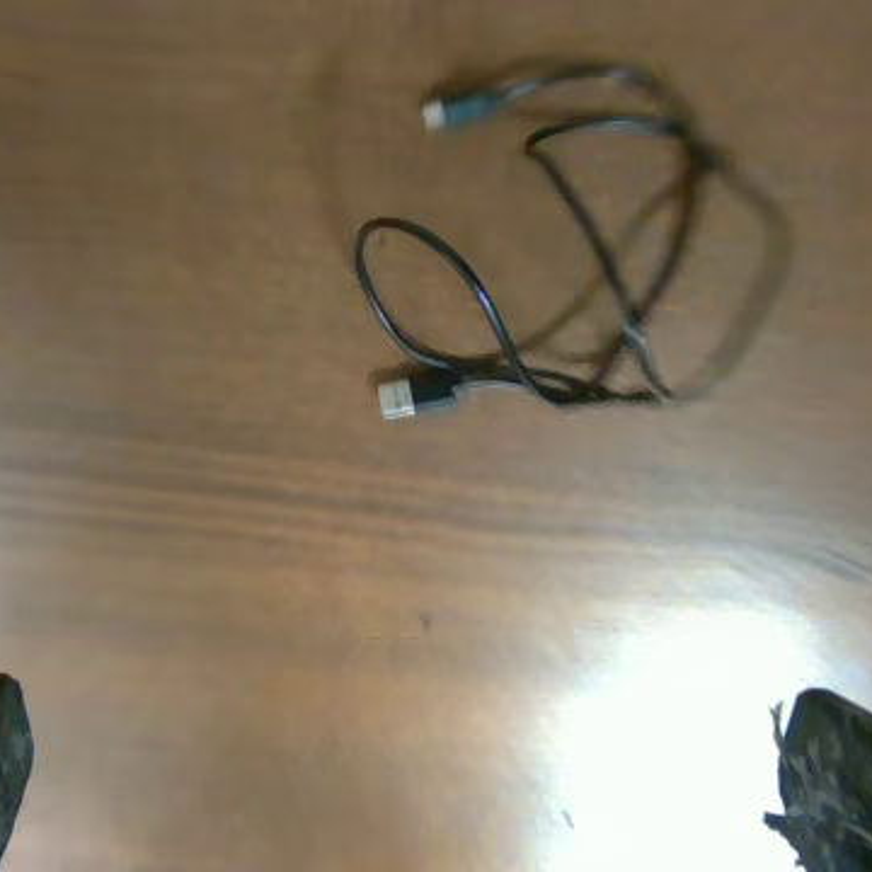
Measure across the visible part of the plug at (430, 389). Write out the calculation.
True size ~ 3.0 cm
Opposite edges: (381, 402), (459, 382)
Size in the image = sqrt((459 - 381)**2 + (402 - 382)**2) = 81 px
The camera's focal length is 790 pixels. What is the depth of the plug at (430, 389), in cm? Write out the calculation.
Depth = focal length * true size / size in the image = 790 * 3.0 / 81 = 29.3 cm
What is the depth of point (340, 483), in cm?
31.2
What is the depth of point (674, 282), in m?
0.29
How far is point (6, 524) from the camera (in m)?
0.32
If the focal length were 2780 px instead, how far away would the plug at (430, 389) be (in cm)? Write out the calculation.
Depth = focal length * true size / size in the image = 2780 * 3.0 / 81 = 103.0 cm
